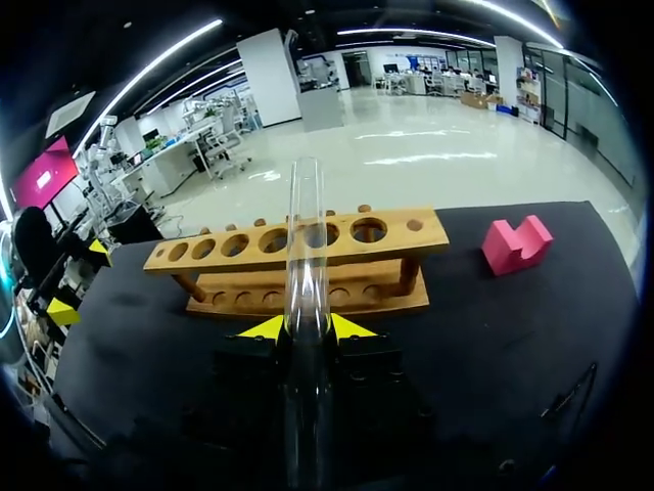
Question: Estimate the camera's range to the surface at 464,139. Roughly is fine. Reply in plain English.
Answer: From the viewpoint of this photo, the surface at 464,139 is 220 cm away.

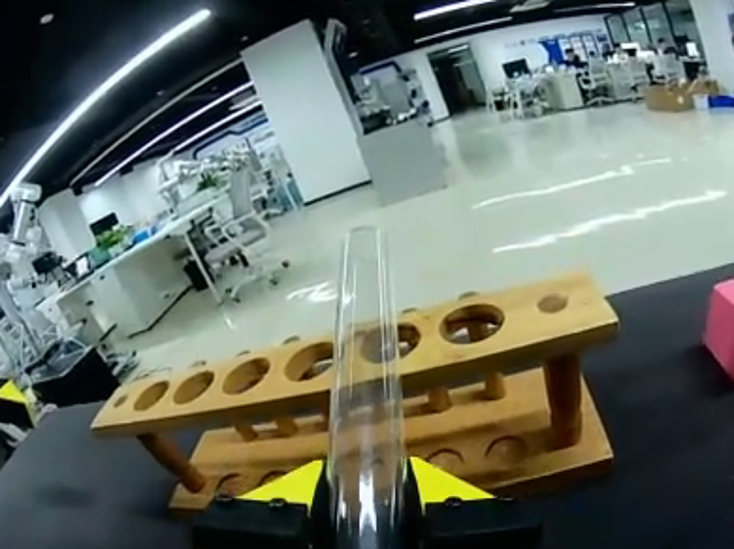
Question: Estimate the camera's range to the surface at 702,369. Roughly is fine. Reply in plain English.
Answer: From the viewpoint of this photo, the surface at 702,369 is 15 cm away.

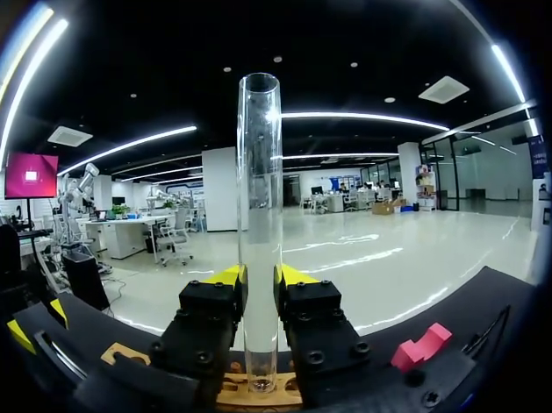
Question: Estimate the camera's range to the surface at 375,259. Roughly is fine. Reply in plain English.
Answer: From the viewpoint of this photo, the surface at 375,259 is 224 cm away.

